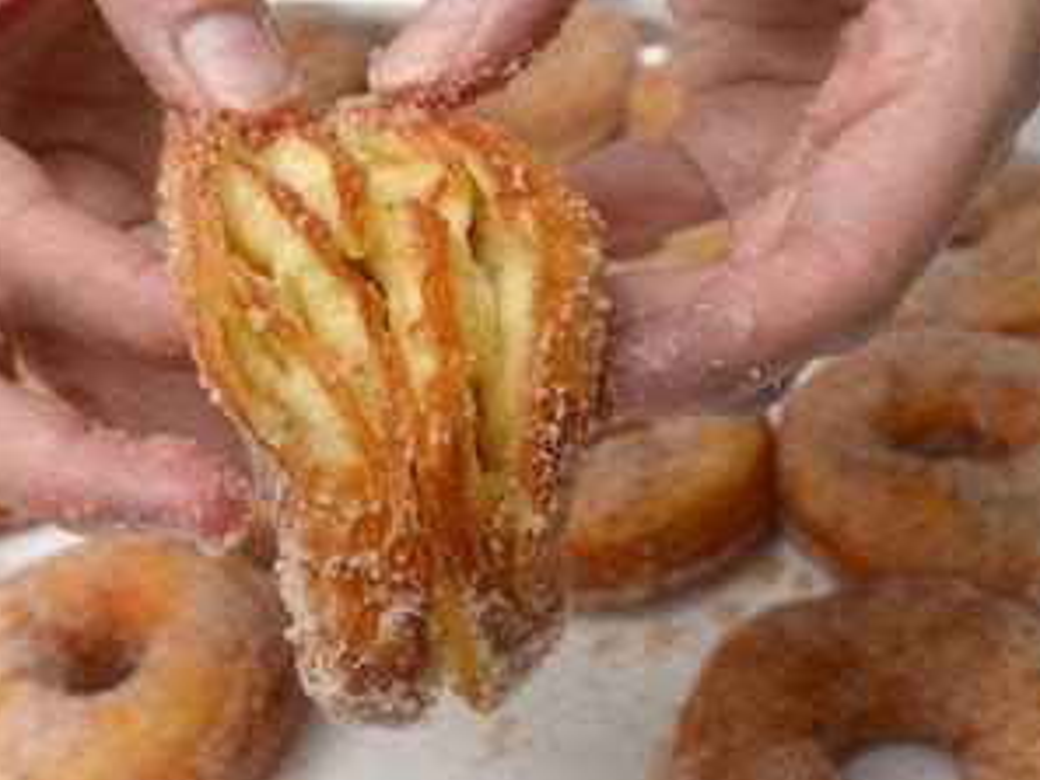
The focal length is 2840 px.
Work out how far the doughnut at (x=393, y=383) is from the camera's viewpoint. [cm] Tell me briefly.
34.9cm, roughly.
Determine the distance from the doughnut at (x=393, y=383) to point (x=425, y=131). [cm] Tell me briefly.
~3.9cm
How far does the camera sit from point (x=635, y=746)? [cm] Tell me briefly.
Around 49.3cm.
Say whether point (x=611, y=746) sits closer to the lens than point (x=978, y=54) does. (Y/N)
N
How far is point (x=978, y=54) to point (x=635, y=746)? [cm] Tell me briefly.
Somewhere around 15.5cm.
